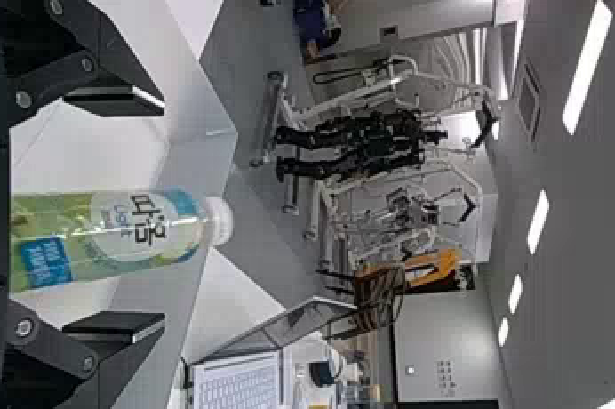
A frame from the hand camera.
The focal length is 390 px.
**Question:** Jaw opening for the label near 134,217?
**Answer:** Approximately 43 mm

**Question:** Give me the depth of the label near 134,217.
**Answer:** Approximately 223 mm

